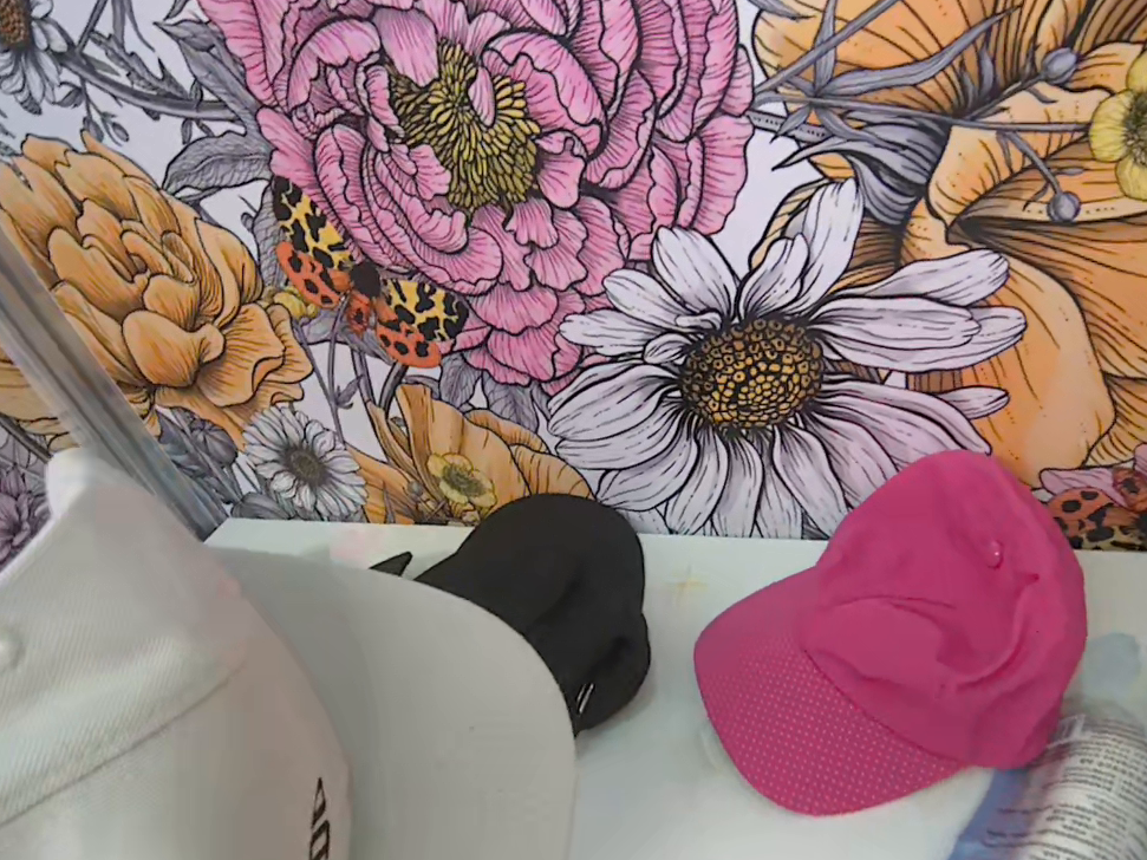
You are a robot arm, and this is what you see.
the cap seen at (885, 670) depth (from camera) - 16.6 in
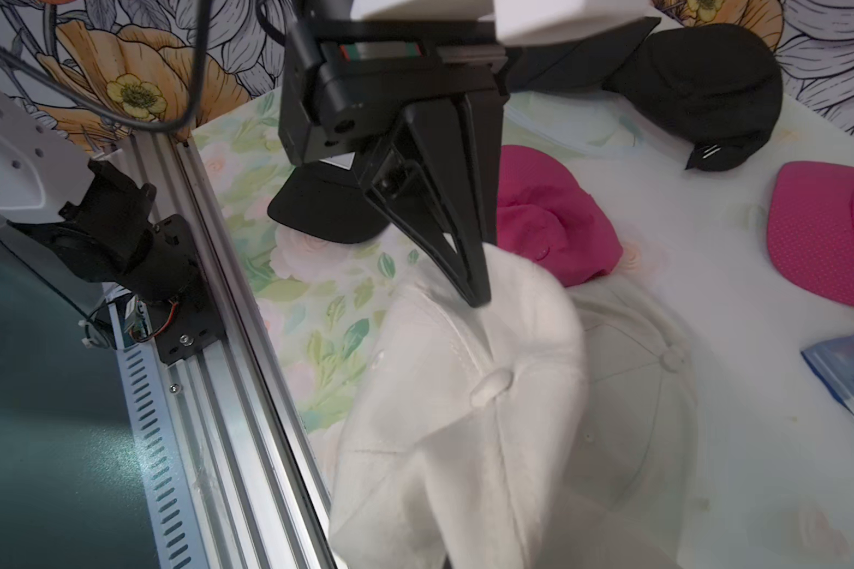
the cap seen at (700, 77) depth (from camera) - 15.8 in
